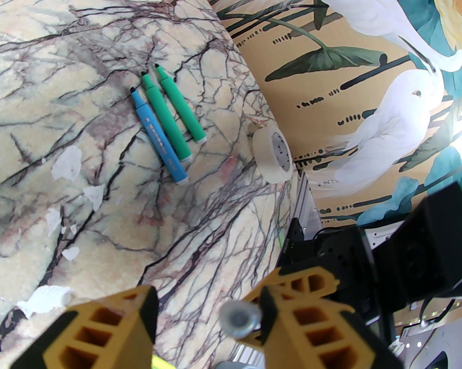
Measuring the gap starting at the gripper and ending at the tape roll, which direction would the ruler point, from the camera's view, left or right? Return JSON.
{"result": "right"}
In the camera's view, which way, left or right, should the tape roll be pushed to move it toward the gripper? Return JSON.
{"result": "left"}
